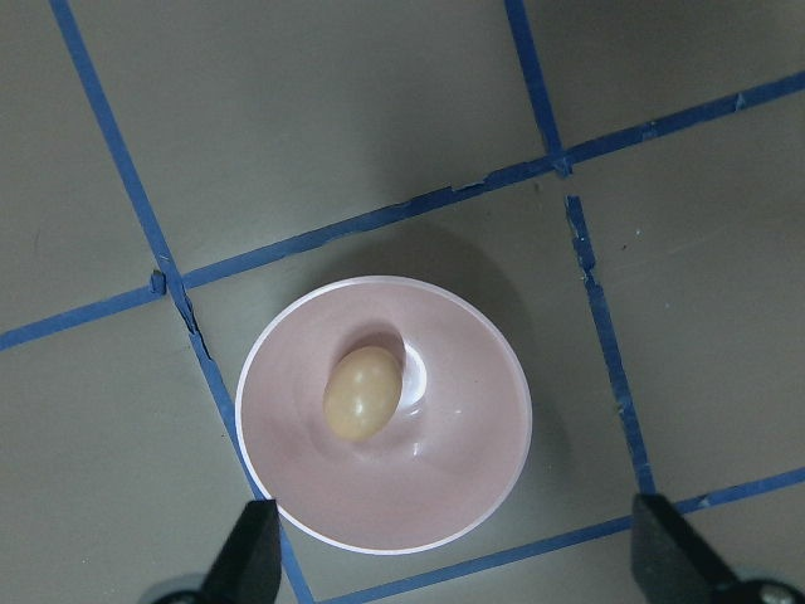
**Question:** Looking at the egg, how wide is it?
**Answer:** 1.6in

**Question:** Looking at the pink bowl, how wide is it?
**Answer:** 5.8in

**Question:** How much distance separates the camera from the pink bowl?
**Answer:** 13.3in

